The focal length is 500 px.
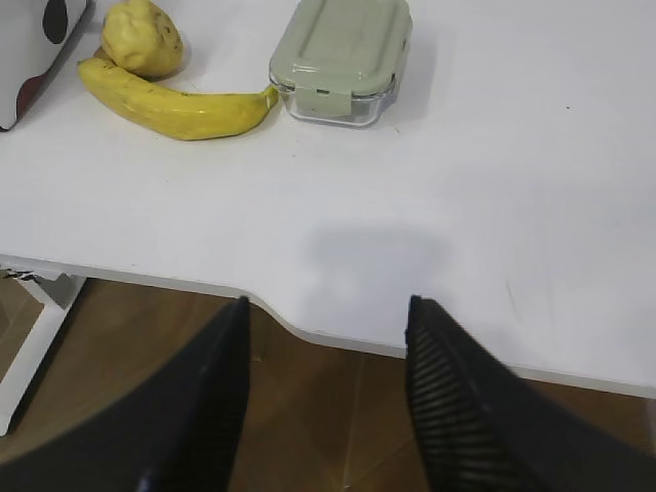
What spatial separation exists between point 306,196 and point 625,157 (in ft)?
0.871

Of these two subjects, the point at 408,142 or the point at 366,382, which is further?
the point at 366,382

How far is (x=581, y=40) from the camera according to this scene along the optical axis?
1.680 ft

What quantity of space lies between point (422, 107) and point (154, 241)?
10.34 inches

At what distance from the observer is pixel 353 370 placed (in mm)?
1115

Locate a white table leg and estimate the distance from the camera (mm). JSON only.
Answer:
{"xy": [41, 329], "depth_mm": 1151}

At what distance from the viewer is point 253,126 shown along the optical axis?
44.4 cm

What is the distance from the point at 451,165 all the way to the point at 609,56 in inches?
8.65

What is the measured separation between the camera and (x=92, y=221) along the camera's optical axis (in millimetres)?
396

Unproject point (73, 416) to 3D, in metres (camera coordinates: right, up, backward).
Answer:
(-0.535, -0.395, -1.056)

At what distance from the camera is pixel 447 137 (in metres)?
0.439

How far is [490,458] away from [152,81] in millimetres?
502

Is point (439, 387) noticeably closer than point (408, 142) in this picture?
Yes

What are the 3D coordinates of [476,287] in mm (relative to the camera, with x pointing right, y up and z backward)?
(102, -42, -353)

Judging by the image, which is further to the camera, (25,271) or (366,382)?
(366,382)

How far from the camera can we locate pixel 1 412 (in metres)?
1.046

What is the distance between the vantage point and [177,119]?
0.420 metres

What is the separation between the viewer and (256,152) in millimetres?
436
